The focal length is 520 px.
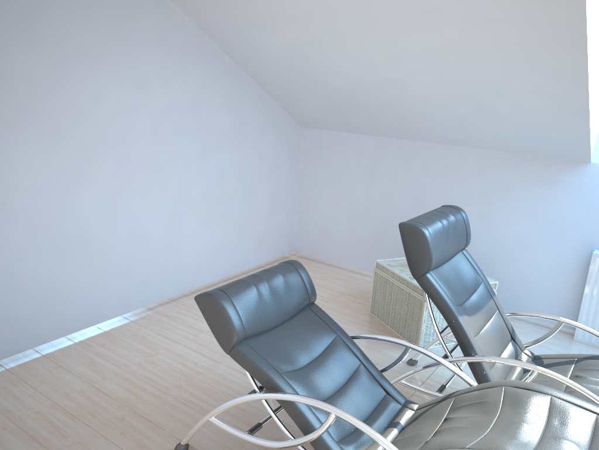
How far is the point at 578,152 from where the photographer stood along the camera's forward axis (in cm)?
415

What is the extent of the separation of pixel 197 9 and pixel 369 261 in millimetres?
3038

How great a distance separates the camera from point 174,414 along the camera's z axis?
3.11 meters

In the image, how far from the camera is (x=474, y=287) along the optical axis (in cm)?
328

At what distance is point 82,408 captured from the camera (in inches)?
123

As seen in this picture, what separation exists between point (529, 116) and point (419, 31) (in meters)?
1.18

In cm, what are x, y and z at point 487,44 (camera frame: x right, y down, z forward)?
(116, -111, 319)

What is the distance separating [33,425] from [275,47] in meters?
3.14

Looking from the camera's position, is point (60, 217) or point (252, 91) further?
point (252, 91)

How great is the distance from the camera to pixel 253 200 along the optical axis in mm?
5368

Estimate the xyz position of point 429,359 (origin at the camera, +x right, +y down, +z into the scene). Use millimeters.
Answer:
(992, 1027, 3970)

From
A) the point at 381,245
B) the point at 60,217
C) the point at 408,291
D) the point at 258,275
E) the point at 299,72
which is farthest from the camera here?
the point at 381,245

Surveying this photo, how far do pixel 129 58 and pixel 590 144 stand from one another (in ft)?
11.6

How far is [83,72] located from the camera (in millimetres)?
3563

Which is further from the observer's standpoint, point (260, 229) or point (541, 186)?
point (260, 229)

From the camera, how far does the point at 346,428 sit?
247cm

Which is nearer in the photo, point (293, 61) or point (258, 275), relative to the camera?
point (258, 275)

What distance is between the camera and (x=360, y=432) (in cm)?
250

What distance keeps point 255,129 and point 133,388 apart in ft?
9.14

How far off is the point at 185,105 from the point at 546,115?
2.82 metres

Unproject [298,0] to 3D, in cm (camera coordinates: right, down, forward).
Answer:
(-1, -148, 343)

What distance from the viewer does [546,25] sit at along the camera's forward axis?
9.34 ft

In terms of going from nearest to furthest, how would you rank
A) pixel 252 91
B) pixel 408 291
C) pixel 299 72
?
pixel 408 291 < pixel 299 72 < pixel 252 91
